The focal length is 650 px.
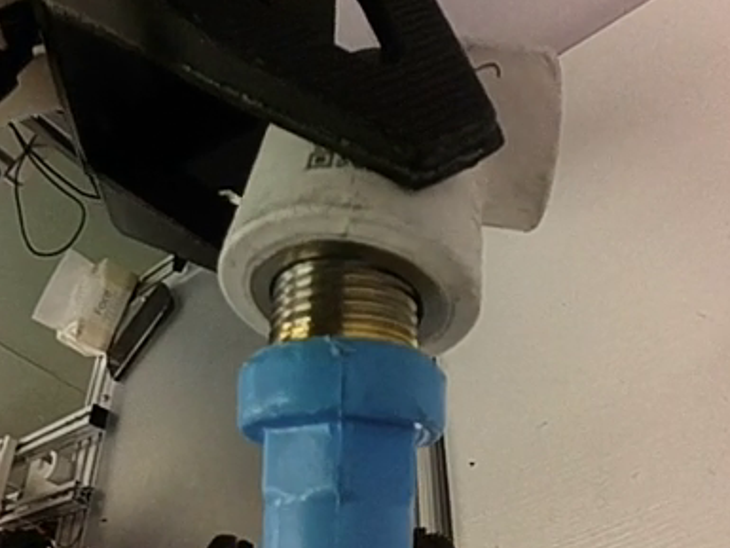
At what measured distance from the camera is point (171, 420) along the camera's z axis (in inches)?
28.88

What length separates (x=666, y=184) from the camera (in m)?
0.473

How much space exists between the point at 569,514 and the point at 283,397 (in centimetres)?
37.5

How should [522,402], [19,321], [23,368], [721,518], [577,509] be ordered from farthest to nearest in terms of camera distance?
[23,368] > [19,321] > [522,402] > [577,509] > [721,518]

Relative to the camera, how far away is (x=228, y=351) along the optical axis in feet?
2.405

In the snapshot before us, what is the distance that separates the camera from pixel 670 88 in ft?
1.694

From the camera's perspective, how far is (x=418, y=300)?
3.38 inches

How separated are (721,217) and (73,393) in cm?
187.9

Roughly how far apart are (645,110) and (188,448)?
0.572 metres

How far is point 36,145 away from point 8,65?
2.494 ft

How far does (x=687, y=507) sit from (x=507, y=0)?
0.503 metres

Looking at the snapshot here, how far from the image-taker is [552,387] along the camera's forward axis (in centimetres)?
45.2

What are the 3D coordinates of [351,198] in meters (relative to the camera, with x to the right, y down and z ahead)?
(-0.002, -0.009, 0.082)

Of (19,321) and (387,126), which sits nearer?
(387,126)

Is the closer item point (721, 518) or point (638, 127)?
point (721, 518)

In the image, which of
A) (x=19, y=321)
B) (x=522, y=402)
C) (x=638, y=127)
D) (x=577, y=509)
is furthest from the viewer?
(x=19, y=321)

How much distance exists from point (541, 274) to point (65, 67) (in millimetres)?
451

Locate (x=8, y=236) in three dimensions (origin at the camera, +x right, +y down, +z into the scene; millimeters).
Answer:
(-846, -82, 1394)

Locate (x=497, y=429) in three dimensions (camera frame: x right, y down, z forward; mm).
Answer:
(97, 114, 463)

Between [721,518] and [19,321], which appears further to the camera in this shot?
[19,321]

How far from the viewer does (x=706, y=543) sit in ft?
1.056

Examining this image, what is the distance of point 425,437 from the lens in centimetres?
8.0

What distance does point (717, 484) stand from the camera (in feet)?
1.103
